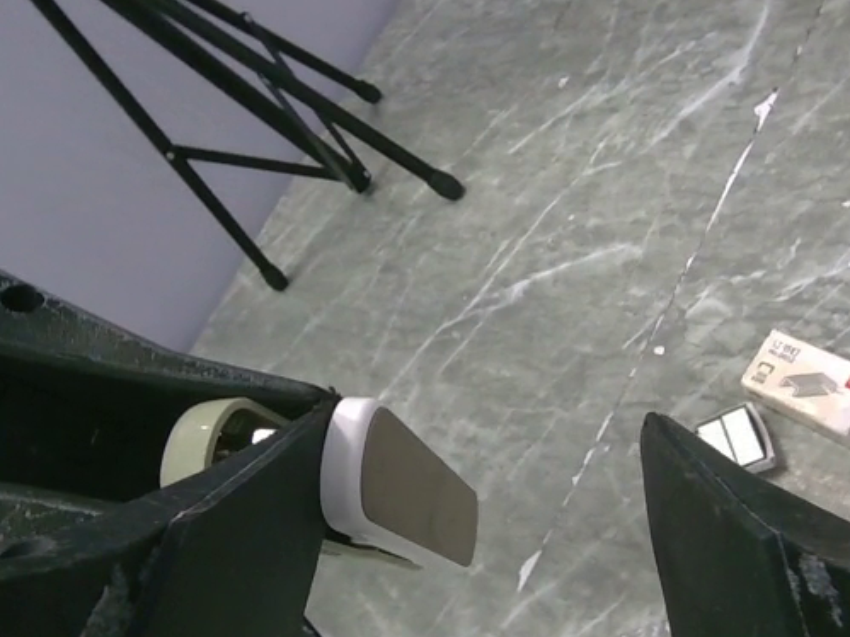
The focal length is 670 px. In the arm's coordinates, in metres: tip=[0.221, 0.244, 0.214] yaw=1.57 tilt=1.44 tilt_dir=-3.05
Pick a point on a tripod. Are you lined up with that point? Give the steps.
Tripod: at (159, 2)
Where the gripper would land, going straight down: (778, 580)
Error right in the picture ≈ -0.248 m
Error up in the picture ≈ 0.348 m
Picture right, in the arm's axes = (cos(yaw), sin(yaw)) = (cos(1.57), sin(1.57)) = (0.001, 1.000)
Picture up, in the arm's axes = (-sin(yaw), cos(yaw)) = (-1.000, 0.001)
Move = error right × picture right + error up × picture up = -0.248 × (0.001, 1.000) + 0.348 × (-1.000, 0.001) = (-0.348, -0.248) m
Target = tip + move = (0.221, 0.244) + (-0.348, -0.248) = (-0.127, -0.004) m
Distance to move = √((-0.348)² + (-0.248)²) = 0.427 m
Lined up (within 0.02 m)? 0.427 ≥ 0.02, so no
